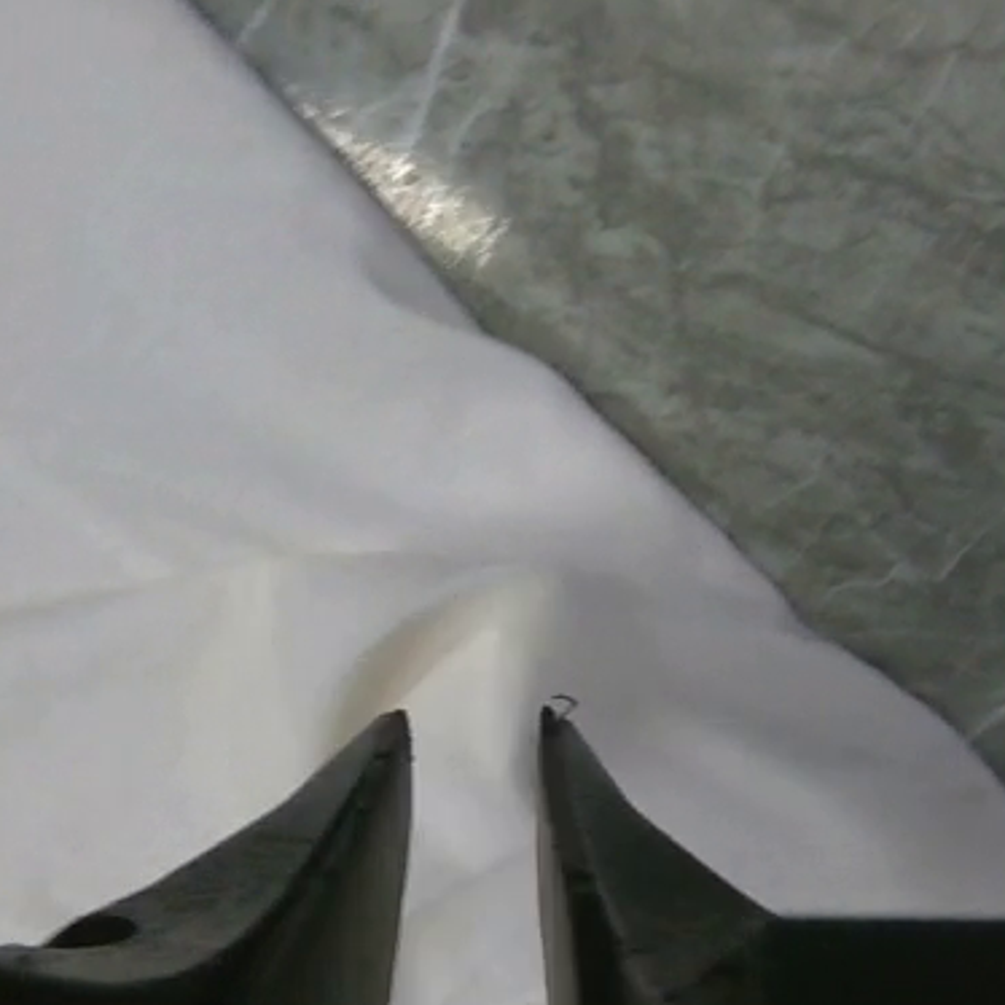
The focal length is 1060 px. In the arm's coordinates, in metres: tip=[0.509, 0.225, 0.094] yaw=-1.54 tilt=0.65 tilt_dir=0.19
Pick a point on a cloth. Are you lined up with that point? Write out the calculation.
Cloth: at (76, 466)
Going straight down, the gripper lands at: (517, 635)
Error right in the picture ≈ -0.092 m
Error up in the picture ≈ 0.031 m
Picture right, in the arm's axes = (cos(yaw), sin(yaw)) = (cos(-1.54), sin(-1.54)) = (0.031, -1.000)
Picture up, in the arm's axes = (-sin(yaw), cos(yaw)) = (1.000, 0.031)
Move = error right · picture right + error up · picture up = -0.092 · (0.031, -1.000) + 0.031 · (1.000, 0.031) = (0.028, 0.093) m
Target = tip + move = (0.509, 0.225) + (0.028, 0.093) = (0.537, 0.318) m
Length of the move = √(0.028² + 0.093²) = 0.097 m
Lined up (within 0.02 m)? 0.097 ≥ 0.02, so no
